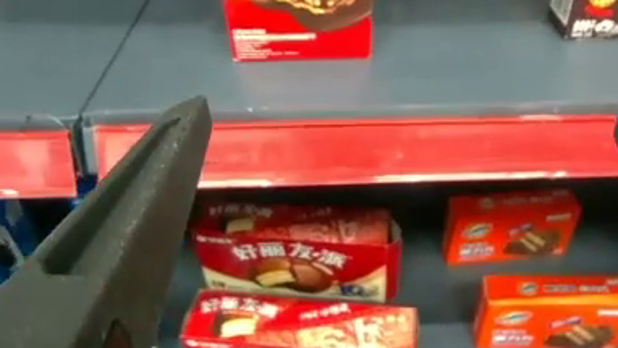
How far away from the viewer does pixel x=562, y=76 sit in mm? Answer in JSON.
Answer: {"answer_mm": 340}
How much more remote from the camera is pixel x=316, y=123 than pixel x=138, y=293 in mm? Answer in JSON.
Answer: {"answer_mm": 228}
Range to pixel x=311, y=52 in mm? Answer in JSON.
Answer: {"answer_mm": 364}
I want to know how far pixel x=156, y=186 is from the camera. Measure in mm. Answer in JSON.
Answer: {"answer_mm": 100}
